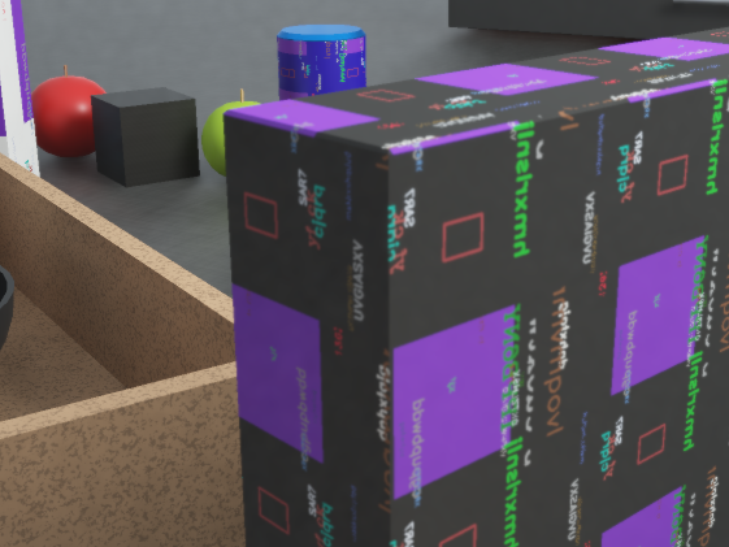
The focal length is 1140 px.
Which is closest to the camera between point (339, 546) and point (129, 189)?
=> point (339, 546)
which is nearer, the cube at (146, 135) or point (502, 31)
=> the cube at (146, 135)
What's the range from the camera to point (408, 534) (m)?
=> ~0.229 metres
